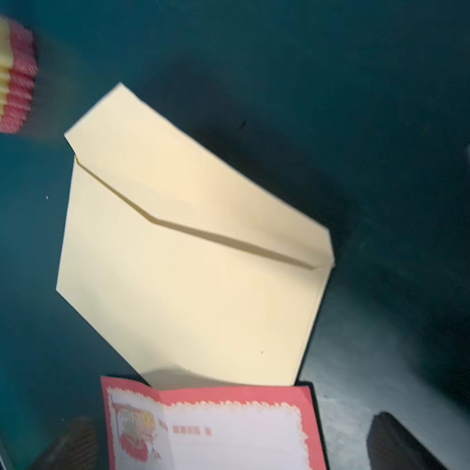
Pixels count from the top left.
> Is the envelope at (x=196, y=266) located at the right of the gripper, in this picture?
No
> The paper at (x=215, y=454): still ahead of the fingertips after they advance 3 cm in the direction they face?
Yes
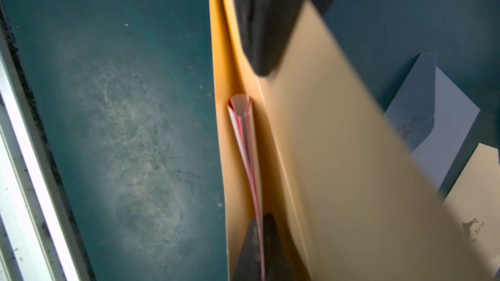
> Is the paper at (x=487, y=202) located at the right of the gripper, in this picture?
Yes
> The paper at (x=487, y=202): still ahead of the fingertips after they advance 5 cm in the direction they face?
Yes
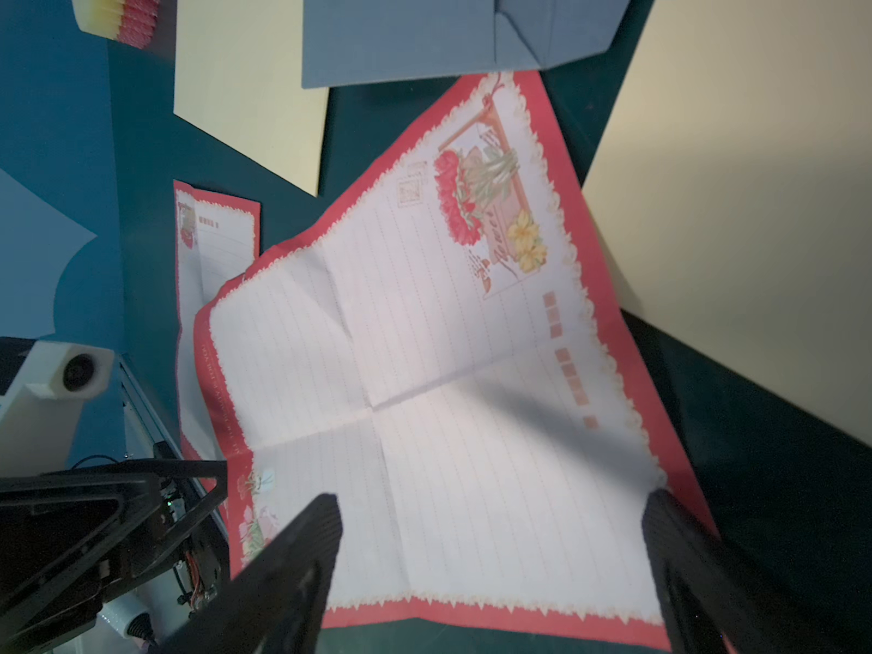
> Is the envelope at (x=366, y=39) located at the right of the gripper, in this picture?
No
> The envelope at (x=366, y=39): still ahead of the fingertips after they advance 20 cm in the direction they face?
No
